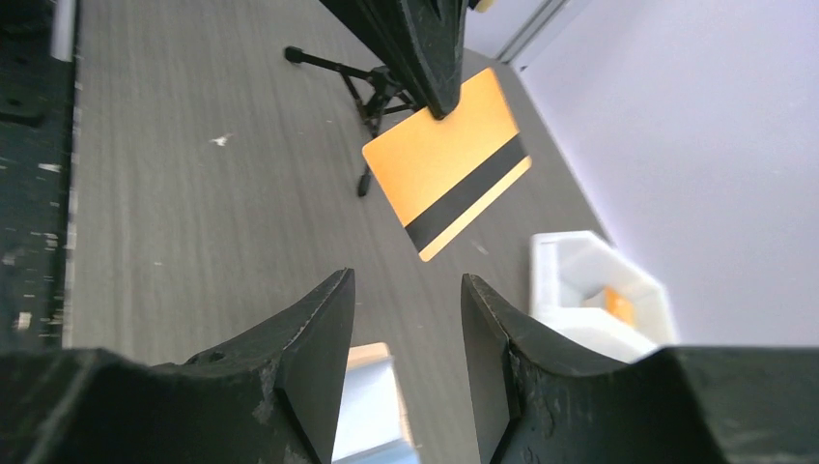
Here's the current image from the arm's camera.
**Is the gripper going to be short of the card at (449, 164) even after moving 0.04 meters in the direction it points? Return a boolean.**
True

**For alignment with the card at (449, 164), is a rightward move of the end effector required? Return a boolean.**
True

